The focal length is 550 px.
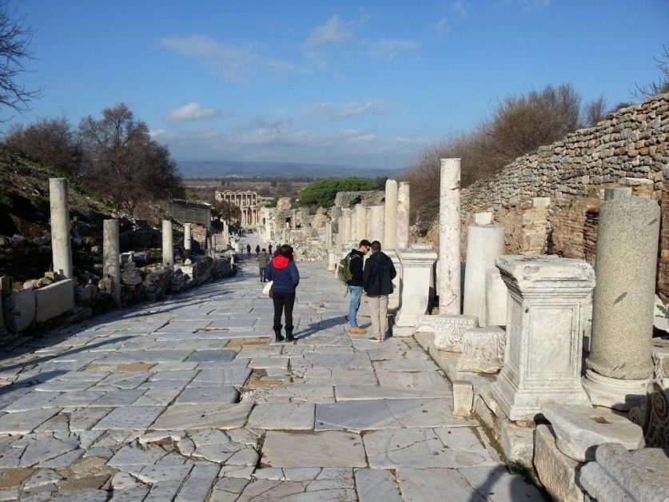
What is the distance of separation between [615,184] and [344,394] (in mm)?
8818

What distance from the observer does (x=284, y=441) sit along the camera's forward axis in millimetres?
4496

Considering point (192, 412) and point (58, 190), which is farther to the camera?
point (58, 190)

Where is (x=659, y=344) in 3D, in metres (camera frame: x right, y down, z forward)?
(3.16, 0.91, 5.34)

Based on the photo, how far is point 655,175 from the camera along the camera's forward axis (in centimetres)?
1023

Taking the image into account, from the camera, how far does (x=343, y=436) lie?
4.58 m

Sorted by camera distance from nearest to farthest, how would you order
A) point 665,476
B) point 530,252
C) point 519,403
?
1. point 665,476
2. point 519,403
3. point 530,252

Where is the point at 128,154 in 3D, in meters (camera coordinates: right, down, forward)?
(-16.40, -7.66, 43.62)

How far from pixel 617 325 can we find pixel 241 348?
522cm

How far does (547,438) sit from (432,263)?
498cm

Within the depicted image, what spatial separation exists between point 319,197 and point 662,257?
58217 millimetres

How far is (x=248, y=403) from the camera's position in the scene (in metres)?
5.41

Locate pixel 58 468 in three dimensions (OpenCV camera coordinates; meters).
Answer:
(-2.05, 1.61, 4.07)

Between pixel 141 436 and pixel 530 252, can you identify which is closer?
pixel 141 436

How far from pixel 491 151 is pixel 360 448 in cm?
2339

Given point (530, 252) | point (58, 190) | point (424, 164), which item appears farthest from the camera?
point (424, 164)

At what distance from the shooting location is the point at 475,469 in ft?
13.0

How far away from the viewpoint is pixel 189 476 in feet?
12.8

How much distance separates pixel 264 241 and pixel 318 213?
9513 mm

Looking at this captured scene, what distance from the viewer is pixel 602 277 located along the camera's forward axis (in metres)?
4.15

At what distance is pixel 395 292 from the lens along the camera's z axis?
10.4 m

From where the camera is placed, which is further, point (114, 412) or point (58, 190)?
point (58, 190)

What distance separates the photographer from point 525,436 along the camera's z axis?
399 cm
